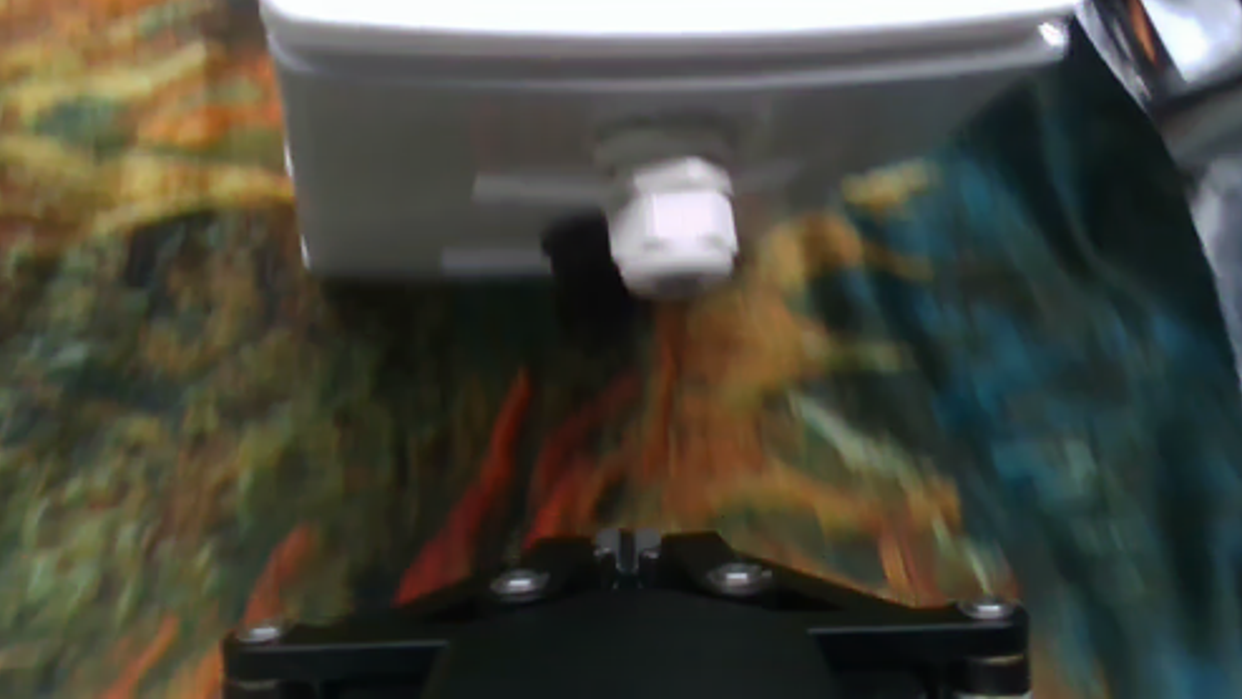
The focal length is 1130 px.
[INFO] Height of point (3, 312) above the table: 0.0 inches
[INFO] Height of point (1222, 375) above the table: 1.1 inches
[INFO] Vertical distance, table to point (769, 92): 7.3 inches
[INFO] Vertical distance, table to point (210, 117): 0.0 inches
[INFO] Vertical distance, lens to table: 15.3 inches
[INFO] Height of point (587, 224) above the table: 3.6 inches
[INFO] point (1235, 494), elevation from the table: 0.7 inches
